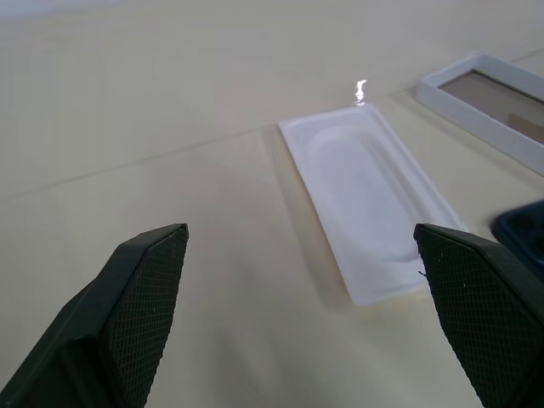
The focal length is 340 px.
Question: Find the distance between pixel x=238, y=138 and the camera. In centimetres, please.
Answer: Approximately 27.5 cm.

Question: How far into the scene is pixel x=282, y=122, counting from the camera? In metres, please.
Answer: 0.284 m or so.

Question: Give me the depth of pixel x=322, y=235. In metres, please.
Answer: It's about 0.211 m away.

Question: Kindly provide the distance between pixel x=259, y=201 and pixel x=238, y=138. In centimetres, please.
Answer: About 7.1 cm, straight-line.

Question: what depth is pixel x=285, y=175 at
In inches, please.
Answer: Pixel x=285, y=175 sits about 9.7 in away.

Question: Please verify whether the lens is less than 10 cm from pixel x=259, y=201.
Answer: No.

